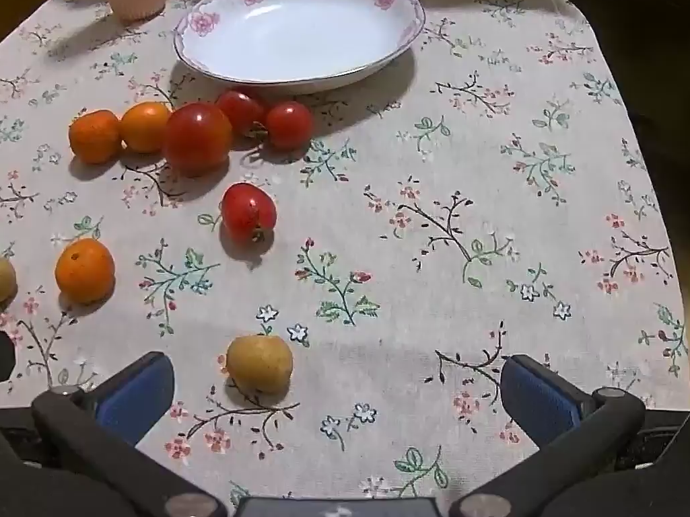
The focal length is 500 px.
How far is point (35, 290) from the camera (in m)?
0.239
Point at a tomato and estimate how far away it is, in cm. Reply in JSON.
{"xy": [196, 132], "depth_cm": 25.9}
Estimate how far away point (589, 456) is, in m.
0.066
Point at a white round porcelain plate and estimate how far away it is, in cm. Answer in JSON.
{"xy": [316, 28], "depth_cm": 37.3}
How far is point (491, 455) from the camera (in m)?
0.184
